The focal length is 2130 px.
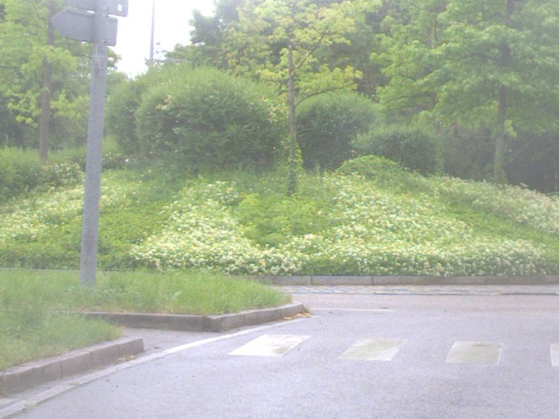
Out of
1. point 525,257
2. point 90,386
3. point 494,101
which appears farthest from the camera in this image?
point 494,101

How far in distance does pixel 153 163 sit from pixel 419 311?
1331 cm

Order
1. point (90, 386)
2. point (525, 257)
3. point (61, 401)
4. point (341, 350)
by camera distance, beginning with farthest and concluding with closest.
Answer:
point (525, 257) → point (341, 350) → point (90, 386) → point (61, 401)

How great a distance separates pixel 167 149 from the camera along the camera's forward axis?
42147 millimetres

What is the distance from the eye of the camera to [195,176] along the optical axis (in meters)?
41.2

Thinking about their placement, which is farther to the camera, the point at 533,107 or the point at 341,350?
the point at 533,107

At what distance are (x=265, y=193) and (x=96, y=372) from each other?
25.2 meters

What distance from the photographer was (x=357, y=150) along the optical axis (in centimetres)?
4579

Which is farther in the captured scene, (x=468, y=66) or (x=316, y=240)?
(x=468, y=66)

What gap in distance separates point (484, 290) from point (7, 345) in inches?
731

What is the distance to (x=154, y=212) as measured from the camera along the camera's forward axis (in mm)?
39480

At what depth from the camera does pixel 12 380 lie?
50.9 feet

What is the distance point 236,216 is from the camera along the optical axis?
3764 cm

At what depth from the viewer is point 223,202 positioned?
127 ft

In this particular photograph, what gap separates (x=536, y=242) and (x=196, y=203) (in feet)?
20.7

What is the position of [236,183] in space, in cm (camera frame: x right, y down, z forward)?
(-82, -50, 4060)

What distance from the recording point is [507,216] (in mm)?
40340

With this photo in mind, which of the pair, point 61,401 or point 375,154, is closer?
point 61,401

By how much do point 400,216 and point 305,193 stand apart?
201cm

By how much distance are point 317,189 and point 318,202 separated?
1.10 feet

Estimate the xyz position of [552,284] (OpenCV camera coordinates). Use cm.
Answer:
(462, 126, 3596)

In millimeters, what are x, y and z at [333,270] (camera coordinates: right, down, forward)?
(887, 992, 34987)

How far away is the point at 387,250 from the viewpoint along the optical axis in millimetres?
36051
